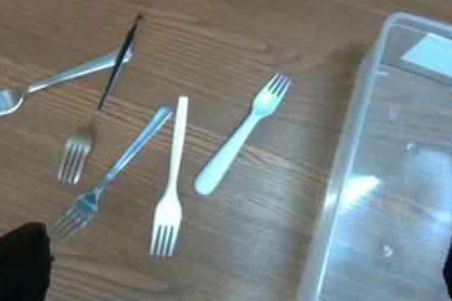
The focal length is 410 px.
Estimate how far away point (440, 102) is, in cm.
48.8
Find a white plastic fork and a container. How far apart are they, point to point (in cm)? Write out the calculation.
White plastic fork: pixel (168, 207), depth ≈ 42.5 cm
Container: pixel (445, 156), depth ≈ 47.1 cm
Difference across the image ≈ 31.4 cm
Depth difference = 47.1 - 42.5 = 4.6 cm
Straight-line distance = √(difference across the image² + depth difference²) = √(31.4² + 4.6²) = 31.7 cm
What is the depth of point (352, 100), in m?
0.458
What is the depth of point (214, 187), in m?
0.435
